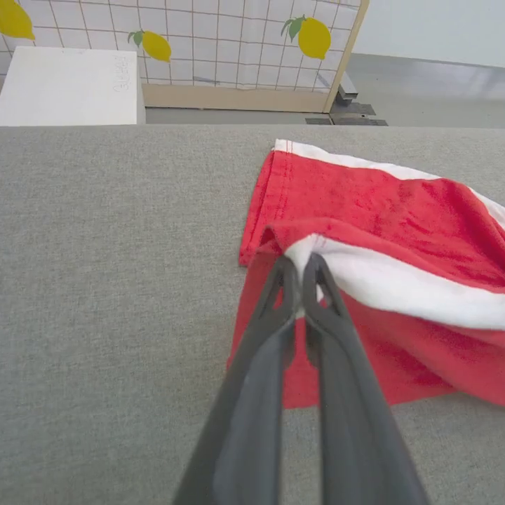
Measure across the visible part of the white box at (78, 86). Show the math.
Physical size ≈ 23.0 cm
Edge pixels: (3, 86), (139, 86)
Apparent size = 139 - 3 = 136 px
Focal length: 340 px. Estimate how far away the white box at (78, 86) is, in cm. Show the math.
Depth = focal length * physical size / apparent size = 340 * 23.0 / 136 = 57.5 cm
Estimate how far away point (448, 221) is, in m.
0.300
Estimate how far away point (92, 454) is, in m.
0.170
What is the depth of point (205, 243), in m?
0.249
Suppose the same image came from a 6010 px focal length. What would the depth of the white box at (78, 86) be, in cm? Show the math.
Depth = focal length * physical size / apparent size = 6010 * 23.0 / 136 = 1016.4 cm
